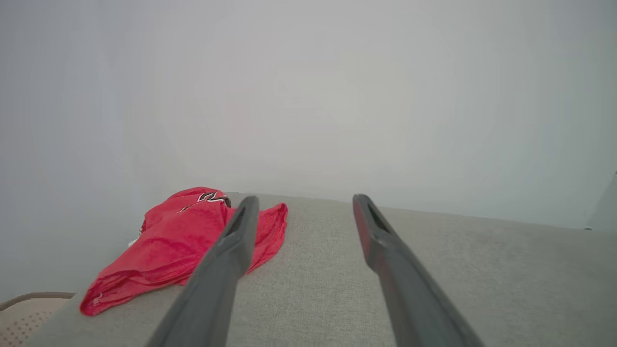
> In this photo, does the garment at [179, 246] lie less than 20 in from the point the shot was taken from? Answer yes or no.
yes
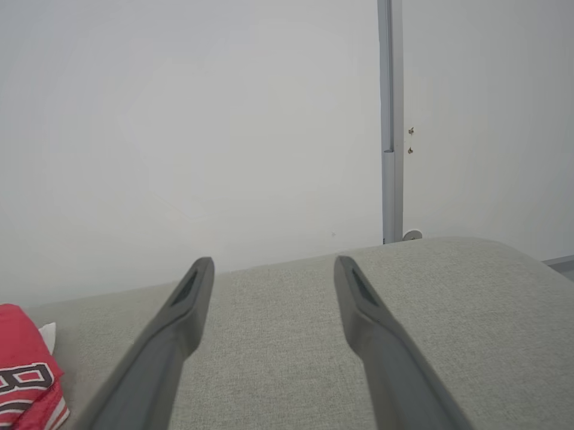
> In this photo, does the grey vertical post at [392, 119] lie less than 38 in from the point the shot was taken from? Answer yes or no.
yes
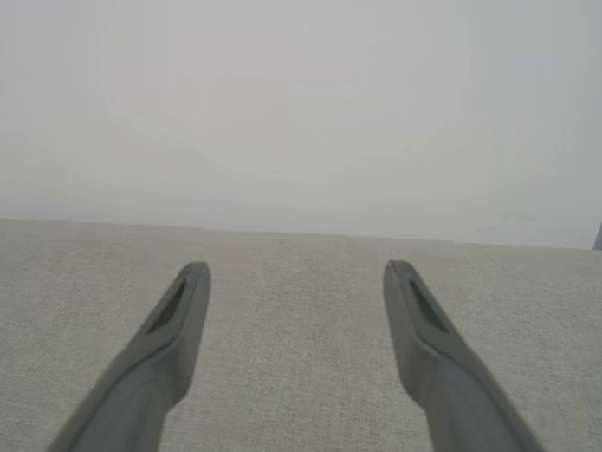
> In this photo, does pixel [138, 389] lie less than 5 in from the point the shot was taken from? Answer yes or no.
yes
